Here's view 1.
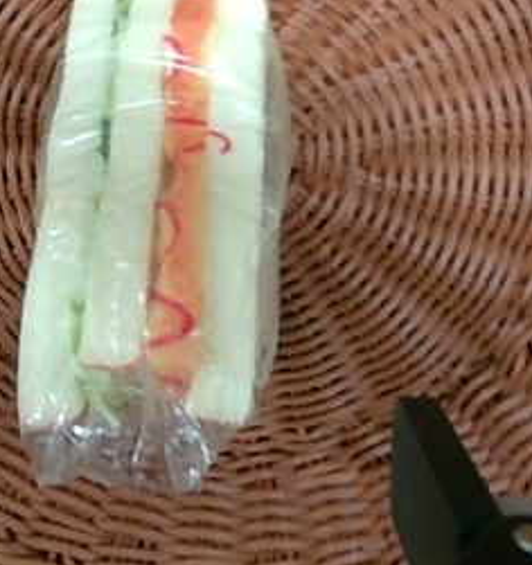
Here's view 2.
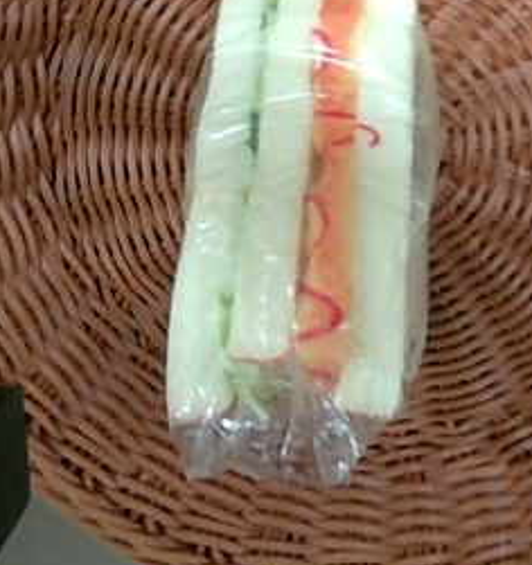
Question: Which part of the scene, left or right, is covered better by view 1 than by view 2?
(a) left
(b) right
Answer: b

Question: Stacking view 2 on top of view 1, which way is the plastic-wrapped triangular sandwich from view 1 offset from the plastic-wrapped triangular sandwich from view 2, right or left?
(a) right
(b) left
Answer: b

